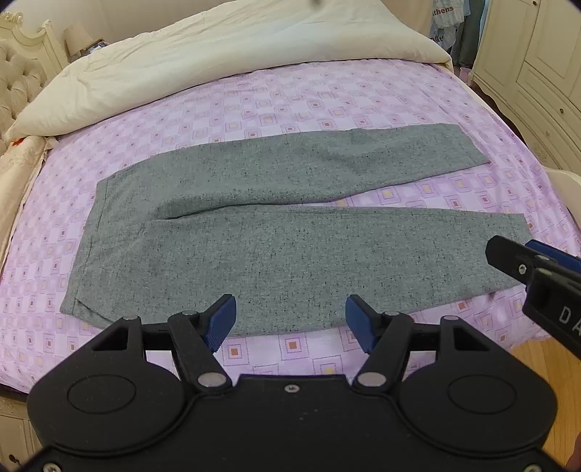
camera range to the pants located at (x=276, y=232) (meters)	0.412
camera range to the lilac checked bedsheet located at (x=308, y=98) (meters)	0.612
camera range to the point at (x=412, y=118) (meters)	0.554
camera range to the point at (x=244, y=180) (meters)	0.468
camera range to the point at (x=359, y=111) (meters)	0.570
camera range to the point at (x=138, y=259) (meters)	0.390
